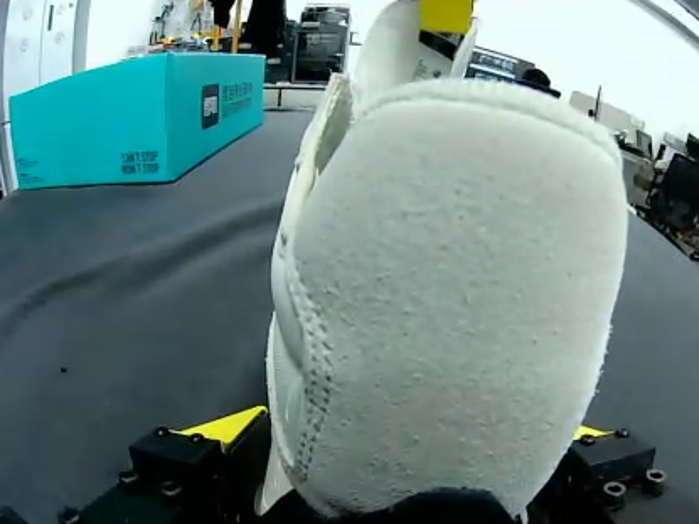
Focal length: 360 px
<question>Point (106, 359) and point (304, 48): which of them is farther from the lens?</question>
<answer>Point (304, 48)</answer>
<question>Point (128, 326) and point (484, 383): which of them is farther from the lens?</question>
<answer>Point (128, 326)</answer>
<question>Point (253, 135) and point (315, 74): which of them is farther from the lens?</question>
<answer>Point (315, 74)</answer>
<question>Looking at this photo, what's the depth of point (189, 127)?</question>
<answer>Roughly 14.2 inches</answer>
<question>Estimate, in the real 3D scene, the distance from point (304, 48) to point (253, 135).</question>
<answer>Roughly 86.4 inches</answer>
